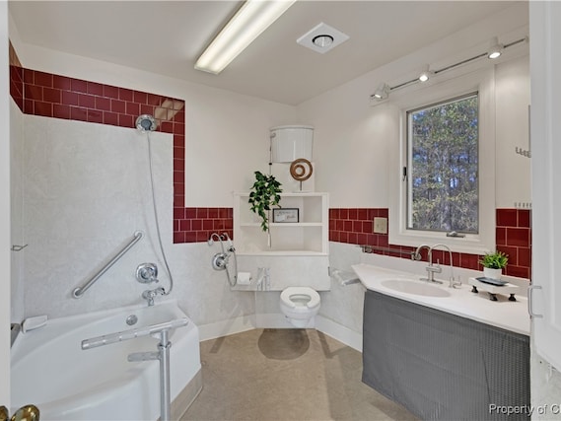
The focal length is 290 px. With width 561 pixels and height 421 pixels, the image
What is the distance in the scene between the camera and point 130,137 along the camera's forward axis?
255cm

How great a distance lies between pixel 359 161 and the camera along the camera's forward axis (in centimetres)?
276

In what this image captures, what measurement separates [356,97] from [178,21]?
5.36 ft

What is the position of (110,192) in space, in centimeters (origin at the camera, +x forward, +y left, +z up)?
(245, 142, 15)

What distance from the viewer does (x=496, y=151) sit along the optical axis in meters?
1.85

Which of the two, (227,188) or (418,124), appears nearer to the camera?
(418,124)

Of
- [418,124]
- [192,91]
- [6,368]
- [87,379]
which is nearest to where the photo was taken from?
[6,368]

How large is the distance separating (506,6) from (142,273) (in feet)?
10.5

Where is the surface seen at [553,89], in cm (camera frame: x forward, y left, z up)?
(75, -70, 31)

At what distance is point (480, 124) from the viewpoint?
76.1 inches

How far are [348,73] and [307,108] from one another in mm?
771

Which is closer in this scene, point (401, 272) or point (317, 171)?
point (401, 272)

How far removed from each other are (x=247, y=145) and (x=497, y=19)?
2.24 metres

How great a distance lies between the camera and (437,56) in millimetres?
2146

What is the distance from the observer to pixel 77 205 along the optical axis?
2330mm

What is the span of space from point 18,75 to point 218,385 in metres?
2.63

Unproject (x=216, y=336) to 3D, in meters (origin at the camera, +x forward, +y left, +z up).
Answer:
(2.97, 0.65, -1.28)

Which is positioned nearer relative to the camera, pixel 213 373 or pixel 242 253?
pixel 213 373

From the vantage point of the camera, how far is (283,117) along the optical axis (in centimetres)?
345

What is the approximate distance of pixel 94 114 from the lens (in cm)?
241

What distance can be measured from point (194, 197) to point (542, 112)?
102 inches

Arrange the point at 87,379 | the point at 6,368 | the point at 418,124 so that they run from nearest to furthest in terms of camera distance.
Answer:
the point at 6,368, the point at 87,379, the point at 418,124

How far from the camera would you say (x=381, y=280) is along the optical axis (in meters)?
2.14
